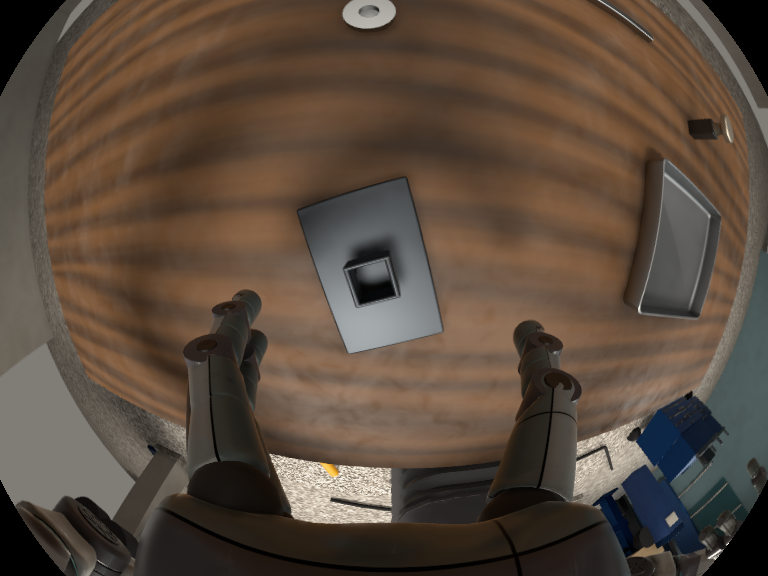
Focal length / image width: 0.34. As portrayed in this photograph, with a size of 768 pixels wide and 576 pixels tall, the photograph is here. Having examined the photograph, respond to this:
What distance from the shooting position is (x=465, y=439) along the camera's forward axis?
0.249 meters

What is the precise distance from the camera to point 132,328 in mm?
215

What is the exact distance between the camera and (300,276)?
189 millimetres

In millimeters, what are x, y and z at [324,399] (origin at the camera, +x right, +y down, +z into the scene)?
(-57, 108, 229)

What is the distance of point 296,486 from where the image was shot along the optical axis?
1.703 metres

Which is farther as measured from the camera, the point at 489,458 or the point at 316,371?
the point at 489,458

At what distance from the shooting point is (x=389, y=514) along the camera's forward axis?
6.106 feet

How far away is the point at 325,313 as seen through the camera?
0.199 m

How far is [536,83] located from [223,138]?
252 millimetres

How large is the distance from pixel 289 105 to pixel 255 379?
0.179 meters

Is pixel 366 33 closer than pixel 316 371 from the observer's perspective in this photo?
Yes

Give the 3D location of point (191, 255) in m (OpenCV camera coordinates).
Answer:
(-0.171, -0.029, 0.184)

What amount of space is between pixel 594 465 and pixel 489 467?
3161mm

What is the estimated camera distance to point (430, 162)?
16.1 centimetres

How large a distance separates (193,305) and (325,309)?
136 millimetres

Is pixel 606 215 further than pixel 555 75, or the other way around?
pixel 606 215

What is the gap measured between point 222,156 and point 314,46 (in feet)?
0.367

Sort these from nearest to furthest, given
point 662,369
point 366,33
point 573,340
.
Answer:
point 366,33 < point 573,340 < point 662,369

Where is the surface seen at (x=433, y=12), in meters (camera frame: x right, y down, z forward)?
(0.039, -0.215, 0.116)

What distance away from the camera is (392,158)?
16.1 cm

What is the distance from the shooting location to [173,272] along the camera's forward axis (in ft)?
0.622

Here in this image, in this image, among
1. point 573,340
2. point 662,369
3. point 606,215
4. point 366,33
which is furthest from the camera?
point 662,369

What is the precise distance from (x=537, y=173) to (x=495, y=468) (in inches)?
17.32
